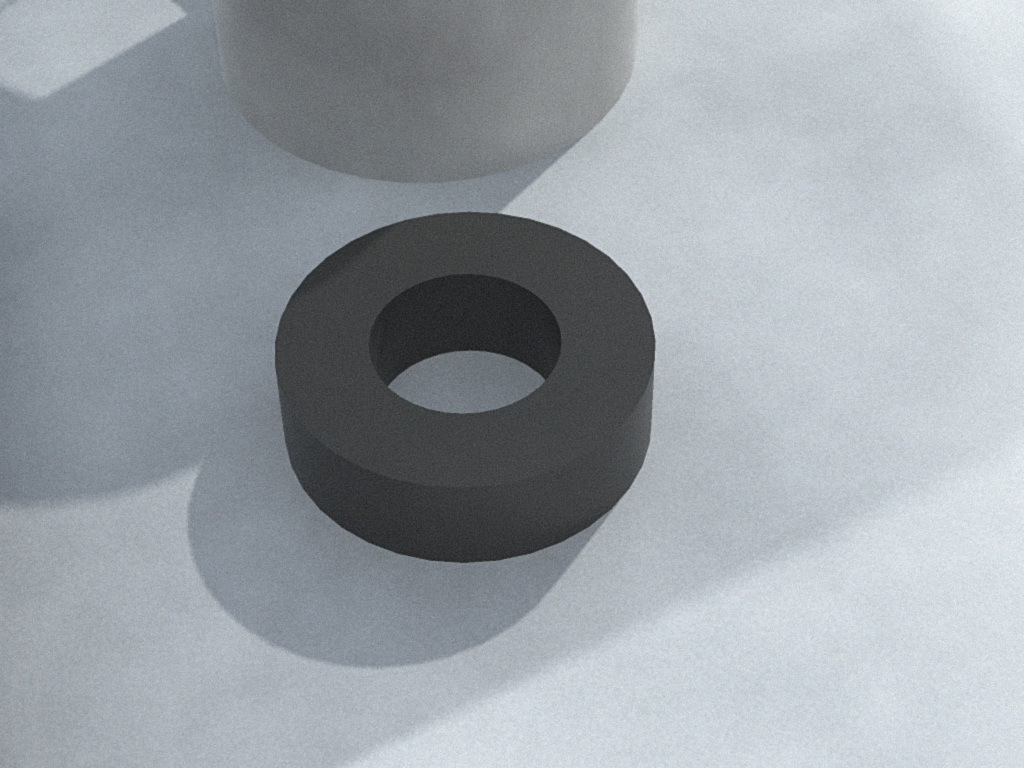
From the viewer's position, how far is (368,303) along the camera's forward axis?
37.5 centimetres

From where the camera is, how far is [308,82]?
412 millimetres

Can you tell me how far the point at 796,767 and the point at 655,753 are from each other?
2.1cm

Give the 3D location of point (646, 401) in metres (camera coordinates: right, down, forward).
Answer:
(0.022, 0.003, 0.364)

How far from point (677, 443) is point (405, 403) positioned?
50 mm

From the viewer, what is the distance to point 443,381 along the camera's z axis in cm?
38.8

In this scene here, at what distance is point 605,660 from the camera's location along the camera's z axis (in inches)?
13.68

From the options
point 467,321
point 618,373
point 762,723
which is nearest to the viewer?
point 762,723

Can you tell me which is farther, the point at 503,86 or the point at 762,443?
the point at 503,86

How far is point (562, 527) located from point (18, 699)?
0.090 m

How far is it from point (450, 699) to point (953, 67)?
180 mm

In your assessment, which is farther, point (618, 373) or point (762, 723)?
point (618, 373)

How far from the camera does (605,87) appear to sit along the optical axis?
0.430 metres

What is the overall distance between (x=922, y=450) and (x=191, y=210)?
0.144m

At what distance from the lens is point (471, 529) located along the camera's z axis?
35.5 centimetres

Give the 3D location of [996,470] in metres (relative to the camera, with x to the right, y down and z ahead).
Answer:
(0.081, 0.015, 0.373)

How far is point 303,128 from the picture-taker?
422mm

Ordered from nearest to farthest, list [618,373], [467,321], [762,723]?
[762,723], [618,373], [467,321]

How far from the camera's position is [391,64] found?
1.320 feet

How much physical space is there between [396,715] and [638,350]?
73 mm

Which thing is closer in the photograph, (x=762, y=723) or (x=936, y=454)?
(x=762, y=723)

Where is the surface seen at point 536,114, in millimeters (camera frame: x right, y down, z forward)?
(5, -51, 419)

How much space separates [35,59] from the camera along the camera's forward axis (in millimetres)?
450
